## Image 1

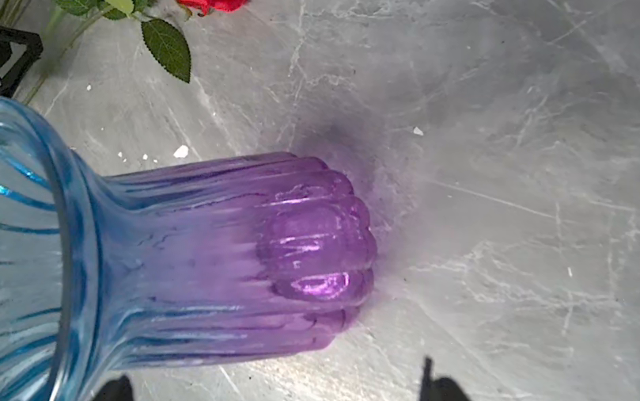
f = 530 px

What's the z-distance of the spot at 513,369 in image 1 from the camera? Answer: Roughly 29.3 cm.
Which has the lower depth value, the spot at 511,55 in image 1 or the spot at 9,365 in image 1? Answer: I'd say the spot at 9,365 in image 1.
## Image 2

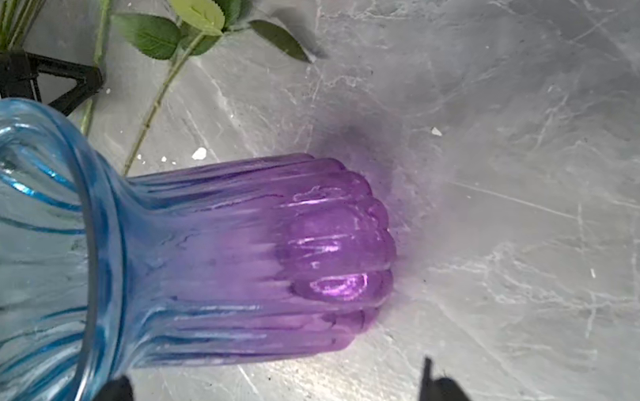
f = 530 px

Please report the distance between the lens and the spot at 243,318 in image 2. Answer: I'd estimate 21.4 cm.
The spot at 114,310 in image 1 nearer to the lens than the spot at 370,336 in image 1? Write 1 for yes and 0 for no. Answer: 1
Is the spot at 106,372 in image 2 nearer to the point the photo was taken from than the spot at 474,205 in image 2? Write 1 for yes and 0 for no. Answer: 1
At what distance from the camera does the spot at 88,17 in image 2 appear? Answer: Roughly 45.9 cm from the viewpoint.
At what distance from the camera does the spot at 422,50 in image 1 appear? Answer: It's 31.2 cm away.
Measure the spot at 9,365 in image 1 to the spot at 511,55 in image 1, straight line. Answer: Just about 26.7 cm.
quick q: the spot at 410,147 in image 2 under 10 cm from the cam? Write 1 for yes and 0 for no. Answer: 0
